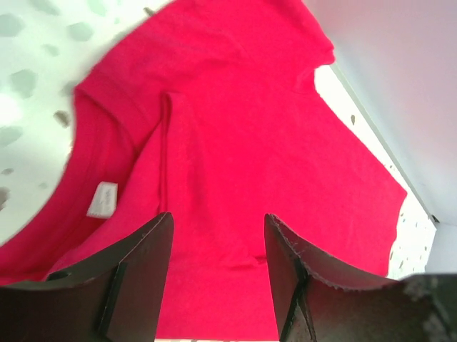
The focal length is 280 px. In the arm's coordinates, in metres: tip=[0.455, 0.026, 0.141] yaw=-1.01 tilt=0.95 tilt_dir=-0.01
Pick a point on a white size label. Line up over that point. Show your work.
White size label: pixel (102, 208)
Spot straight below the gripper: (137, 191)
Offset right in the image ~ -0.037 m
Offset up in the image ~ -0.006 m
Image right, in the arm's axes = (cos(yaw), sin(yaw)) = (cos(-1.01), sin(-1.01)) = (0.532, -0.847)
Image up, in the arm's axes = (-sin(yaw), cos(yaw)) = (0.847, 0.532)
Move = offset right * image right + offset up * image up = -0.037 * (0.532, -0.847) + (-0.006) * (0.847, 0.532) = (-0.025, 0.028) m
New position = tip + move = (0.455, 0.026) + (-0.025, 0.028) = (0.430, 0.054) m
Distance to move = sqrt((-0.025)**2 + 0.028**2) = 0.038 m
Lined up before moving (within 0.02 m)? 0.038 >= 0.02, so no
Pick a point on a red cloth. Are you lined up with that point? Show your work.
Red cloth: pixel (203, 117)
Spot straight below the gripper: (137, 191)
Offset right in the image ~ 0.068 m
Offset up in the image ~ 0.069 m
Image right, in the arm's axes = (cos(yaw), sin(yaw)) = (cos(-1.01), sin(-1.01)) = (0.532, -0.847)
Image up, in the arm's axes = (-sin(yaw), cos(yaw)) = (0.847, 0.532)
Move = offset right * image right + offset up * image up = 0.068 * (0.532, -0.847) + 0.069 * (0.847, 0.532) = (0.095, -0.021) m
New position = tip + move = (0.455, 0.026) + (0.095, -0.021) = (0.550, 0.005) m
Distance to move = sqrt(0.095**2 + (-0.021)**2) = 0.097 m
Lined up (within 0.02 m)? 0.097 >= 0.02, so no
